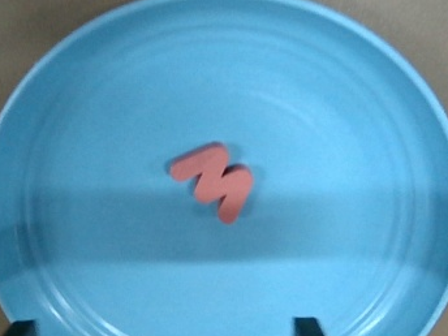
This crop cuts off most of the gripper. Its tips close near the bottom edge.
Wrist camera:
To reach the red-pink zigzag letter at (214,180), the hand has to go right.
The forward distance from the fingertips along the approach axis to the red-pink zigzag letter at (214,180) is 53 mm.
